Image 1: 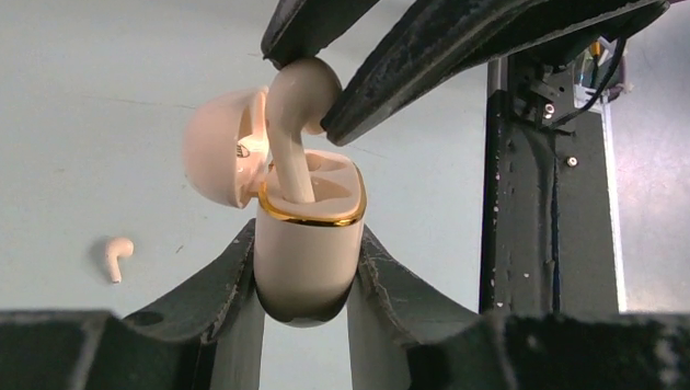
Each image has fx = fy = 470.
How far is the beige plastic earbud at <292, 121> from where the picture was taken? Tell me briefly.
I'd estimate 0.090 m.
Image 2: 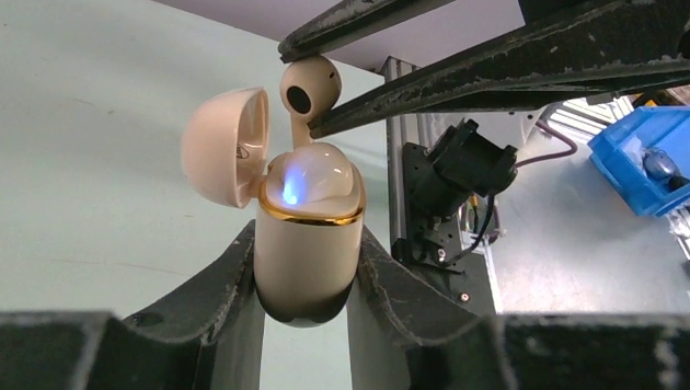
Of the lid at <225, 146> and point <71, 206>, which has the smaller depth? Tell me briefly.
The lid at <225, 146> is nearer the lens.
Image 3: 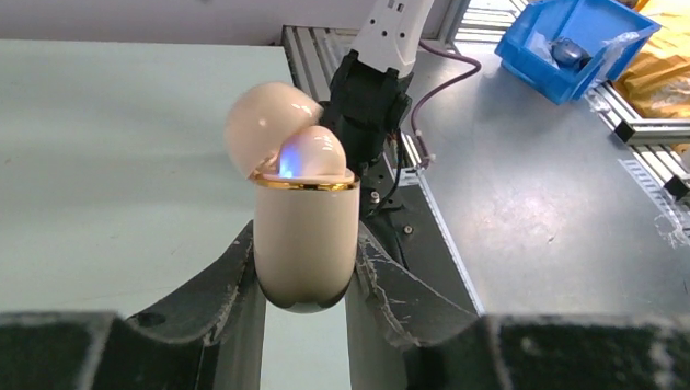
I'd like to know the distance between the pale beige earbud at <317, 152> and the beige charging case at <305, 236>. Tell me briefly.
Around 0.018 m, point to point.
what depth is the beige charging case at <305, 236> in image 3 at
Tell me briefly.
Looks like 0.092 m.
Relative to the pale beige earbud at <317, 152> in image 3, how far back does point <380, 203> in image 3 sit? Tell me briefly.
By about 0.461 m.
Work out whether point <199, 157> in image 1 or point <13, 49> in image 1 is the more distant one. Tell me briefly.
The more distant is point <13, 49> in image 1.
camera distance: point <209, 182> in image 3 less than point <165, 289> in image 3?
no
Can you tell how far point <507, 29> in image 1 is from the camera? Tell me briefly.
Roughly 0.091 m.
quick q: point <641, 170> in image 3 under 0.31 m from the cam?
no
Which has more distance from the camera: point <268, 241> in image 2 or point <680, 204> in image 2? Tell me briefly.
Point <680, 204> in image 2 is further.
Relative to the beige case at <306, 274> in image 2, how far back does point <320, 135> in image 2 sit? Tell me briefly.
Looks like 0.025 m.
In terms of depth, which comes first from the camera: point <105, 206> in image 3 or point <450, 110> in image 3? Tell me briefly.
Point <105, 206> in image 3 is the nearer one.
